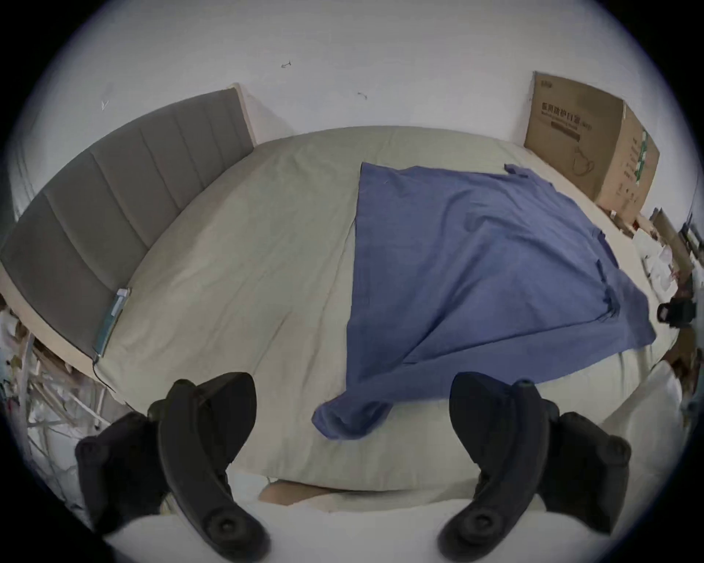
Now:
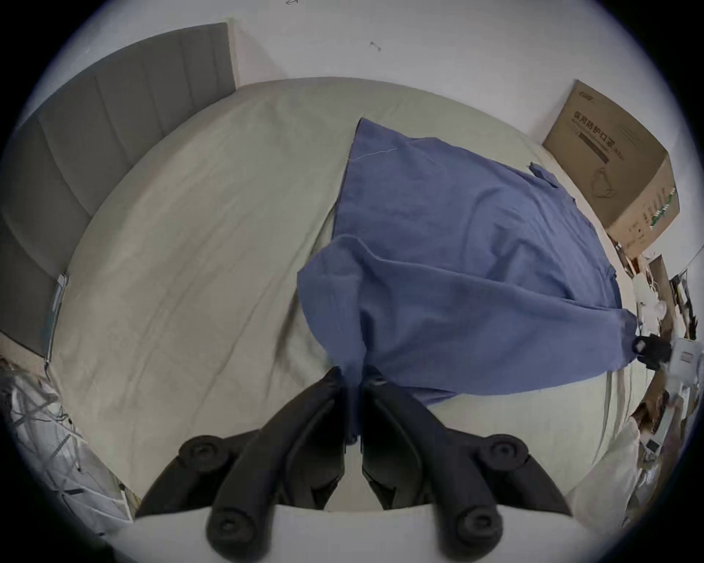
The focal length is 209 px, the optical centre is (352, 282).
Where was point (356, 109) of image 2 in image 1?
[357, 155]
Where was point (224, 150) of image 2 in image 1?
[267, 195]
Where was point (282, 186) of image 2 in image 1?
[318, 213]
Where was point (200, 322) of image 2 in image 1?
[276, 290]
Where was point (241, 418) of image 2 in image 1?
[308, 338]
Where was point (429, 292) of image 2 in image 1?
[420, 255]
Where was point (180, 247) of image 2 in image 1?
[252, 255]
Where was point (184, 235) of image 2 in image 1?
[254, 247]
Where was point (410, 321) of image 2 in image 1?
[411, 271]
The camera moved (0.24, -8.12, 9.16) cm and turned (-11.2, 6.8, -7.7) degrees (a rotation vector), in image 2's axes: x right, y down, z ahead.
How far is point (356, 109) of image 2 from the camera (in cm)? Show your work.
Match in image 1: (357, 155)
Lens distortion: too large to triangulate
Depth ≈ 34.1 cm
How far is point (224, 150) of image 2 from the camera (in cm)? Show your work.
Match in image 1: (267, 195)
Lens distortion: too large to triangulate
Depth ≈ 24.7 cm
